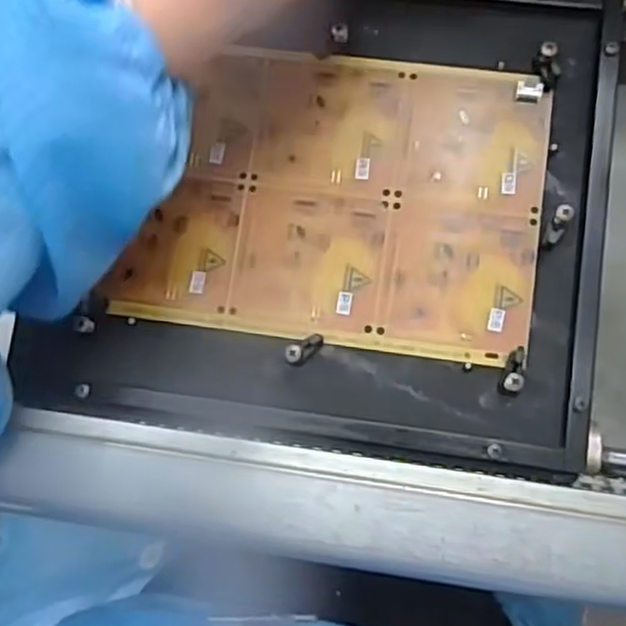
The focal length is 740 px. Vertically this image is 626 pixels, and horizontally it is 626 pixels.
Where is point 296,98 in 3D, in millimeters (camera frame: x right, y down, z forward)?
(-8, -107, 365)

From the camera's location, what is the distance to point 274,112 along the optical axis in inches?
14.44

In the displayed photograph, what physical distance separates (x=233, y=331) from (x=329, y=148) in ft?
0.33

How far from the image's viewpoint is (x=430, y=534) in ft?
1.08

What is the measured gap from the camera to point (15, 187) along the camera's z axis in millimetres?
247

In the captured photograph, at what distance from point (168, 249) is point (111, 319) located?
4.3cm

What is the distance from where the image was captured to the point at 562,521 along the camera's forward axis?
1.061ft

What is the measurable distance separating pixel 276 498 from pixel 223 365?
0.07m

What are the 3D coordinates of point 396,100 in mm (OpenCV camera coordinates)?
(41, -106, 363)

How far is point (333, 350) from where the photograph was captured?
1.143 ft

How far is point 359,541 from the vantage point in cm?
32.7

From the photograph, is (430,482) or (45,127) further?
(430,482)

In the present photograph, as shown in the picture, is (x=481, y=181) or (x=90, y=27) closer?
(x=90, y=27)

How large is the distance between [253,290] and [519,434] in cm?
14.0

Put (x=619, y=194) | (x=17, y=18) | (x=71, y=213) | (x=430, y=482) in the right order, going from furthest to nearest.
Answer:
1. (x=619, y=194)
2. (x=430, y=482)
3. (x=71, y=213)
4. (x=17, y=18)

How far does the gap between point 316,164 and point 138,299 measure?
10.8 centimetres

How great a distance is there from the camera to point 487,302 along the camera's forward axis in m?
0.35

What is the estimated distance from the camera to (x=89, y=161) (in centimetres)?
24.9

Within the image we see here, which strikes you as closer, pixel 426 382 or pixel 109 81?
pixel 109 81

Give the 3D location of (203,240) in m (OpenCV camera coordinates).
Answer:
(-0.053, -0.036, 0.360)

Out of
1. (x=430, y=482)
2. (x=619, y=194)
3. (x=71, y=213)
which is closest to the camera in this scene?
(x=71, y=213)

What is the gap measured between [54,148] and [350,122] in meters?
0.16

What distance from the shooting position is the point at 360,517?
0.33 metres
